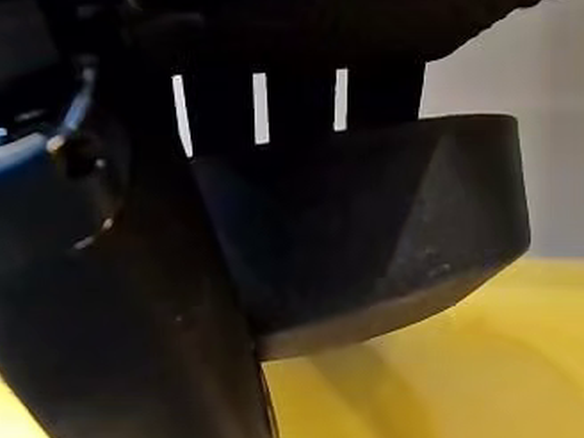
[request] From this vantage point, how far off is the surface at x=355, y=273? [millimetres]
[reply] 86
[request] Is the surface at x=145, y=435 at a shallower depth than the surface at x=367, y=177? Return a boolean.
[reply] True
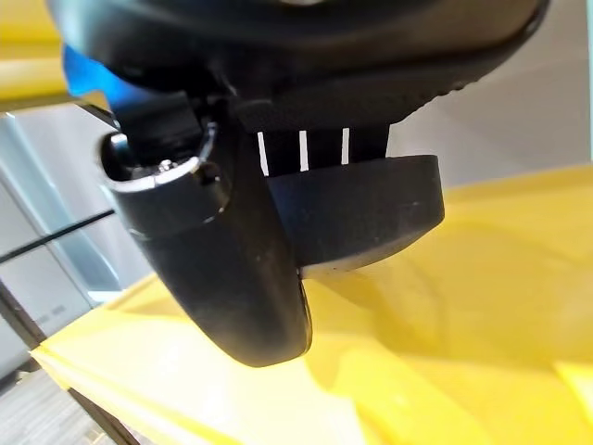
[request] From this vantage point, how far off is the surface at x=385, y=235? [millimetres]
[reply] 90
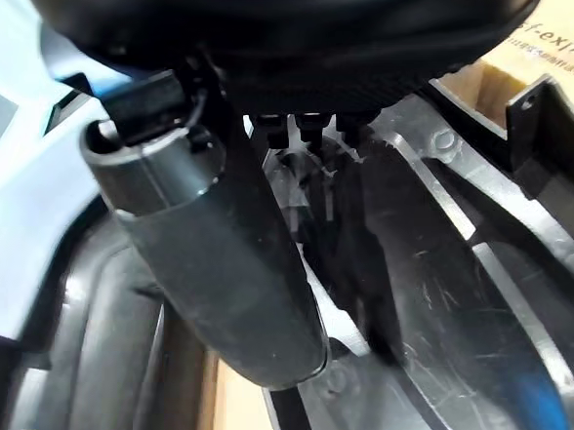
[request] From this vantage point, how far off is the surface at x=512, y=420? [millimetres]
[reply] 101
